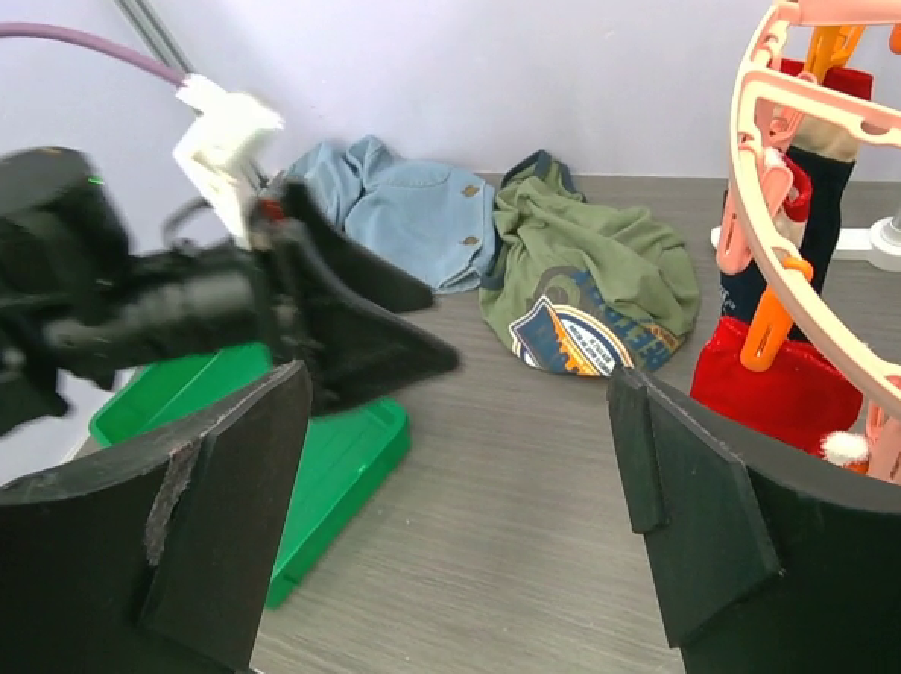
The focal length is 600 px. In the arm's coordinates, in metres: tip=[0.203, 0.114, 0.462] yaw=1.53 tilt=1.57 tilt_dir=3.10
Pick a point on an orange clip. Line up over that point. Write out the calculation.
Orange clip: pixel (769, 325)
Going straight down, the gripper lands at: (622, 670)
Gap right in the image ≈ 0.107 m
Gap up in the image ≈ 0.080 m
Image right, in the arm's axes = (cos(yaw), sin(yaw)) = (cos(1.53), sin(1.53)) = (0.041, 0.999)
Image up, in the arm's axes = (-sin(yaw), cos(yaw)) = (-0.999, 0.041)
Move = gap right × image right + gap up × image up = 0.107 × (0.041, 0.999) + 0.080 × (-0.999, 0.041) = (-0.076, 0.110) m
Goal = tip + move = (0.203, 0.114) + (-0.076, 0.110) = (0.127, 0.224) m
Distance to move = √((-0.076)² + 0.110²) = 0.134 m
Lined up before moving (within 0.02 m)? 0.134 ≥ 0.02, so no
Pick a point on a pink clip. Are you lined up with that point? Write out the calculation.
Pink clip: pixel (898, 450)
Going straight down, the gripper lands at: (622, 670)
Gap right in the image ≈ 0.136 m
Gap up in the image ≈ 0.022 m
Image right, in the arm's axes = (cos(yaw), sin(yaw)) = (cos(1.53), sin(1.53)) = (0.041, 0.999)
Image up, in the arm's axes = (-sin(yaw), cos(yaw)) = (-0.999, 0.041)
Move = gap right × image right + gap up × image up = 0.136 × (0.041, 0.999) + 0.022 × (-0.999, 0.041) = (-0.016, 0.137) m
Goal = tip + move = (0.203, 0.114) + (-0.016, 0.137) = (0.187, 0.251) m
Distance to move = √((-0.016)² + 0.137²) = 0.138 m
Lined up (within 0.02 m)? 0.138 ≥ 0.02, so no
